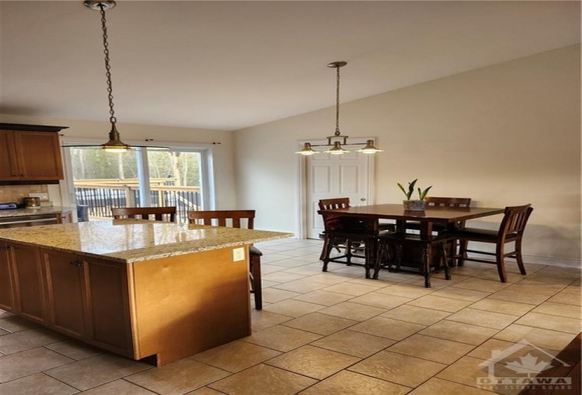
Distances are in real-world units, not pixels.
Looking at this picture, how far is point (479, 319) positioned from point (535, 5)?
2691mm

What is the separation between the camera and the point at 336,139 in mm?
6383

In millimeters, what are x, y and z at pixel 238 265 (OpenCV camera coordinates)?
(-366, 477, 2834)

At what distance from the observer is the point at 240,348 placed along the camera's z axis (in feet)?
9.01

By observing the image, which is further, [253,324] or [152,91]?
[152,91]

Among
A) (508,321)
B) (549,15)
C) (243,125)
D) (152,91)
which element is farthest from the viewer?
(243,125)

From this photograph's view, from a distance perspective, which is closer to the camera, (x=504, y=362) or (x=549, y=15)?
(x=504, y=362)

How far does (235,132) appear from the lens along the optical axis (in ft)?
26.2

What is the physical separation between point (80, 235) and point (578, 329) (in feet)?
12.2

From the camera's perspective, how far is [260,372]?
2.42 meters

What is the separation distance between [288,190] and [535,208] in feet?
12.7

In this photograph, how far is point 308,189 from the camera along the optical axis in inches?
281

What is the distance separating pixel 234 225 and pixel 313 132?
3630mm

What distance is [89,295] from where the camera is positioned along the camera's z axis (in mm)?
2549

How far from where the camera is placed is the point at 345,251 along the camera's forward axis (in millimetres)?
6145

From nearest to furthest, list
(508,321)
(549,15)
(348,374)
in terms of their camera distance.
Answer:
1. (348,374)
2. (508,321)
3. (549,15)

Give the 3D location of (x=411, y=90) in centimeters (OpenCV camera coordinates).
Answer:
(175, -155, 586)

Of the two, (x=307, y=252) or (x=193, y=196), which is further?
(x=193, y=196)

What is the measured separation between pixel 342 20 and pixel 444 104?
9.29ft

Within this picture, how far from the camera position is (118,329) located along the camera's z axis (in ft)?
8.00

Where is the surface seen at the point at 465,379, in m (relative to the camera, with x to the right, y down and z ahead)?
(0.99, 1.03, 2.29)

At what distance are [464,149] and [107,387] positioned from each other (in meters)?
4.98

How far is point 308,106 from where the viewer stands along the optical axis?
6.55m
